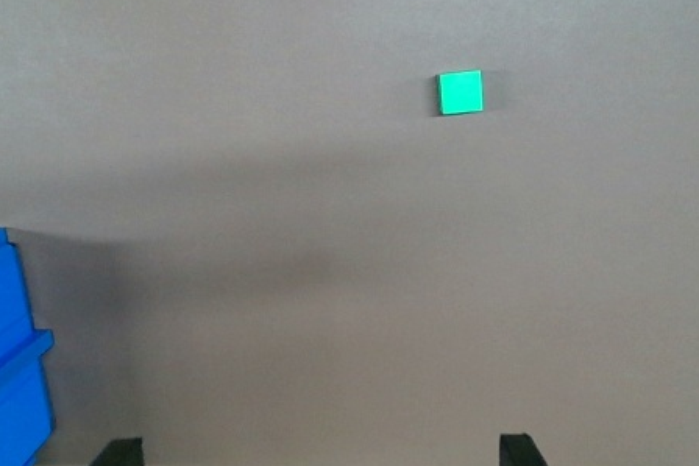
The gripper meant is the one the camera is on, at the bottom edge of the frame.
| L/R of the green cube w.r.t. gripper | right |
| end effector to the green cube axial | 38.2 centimeters |
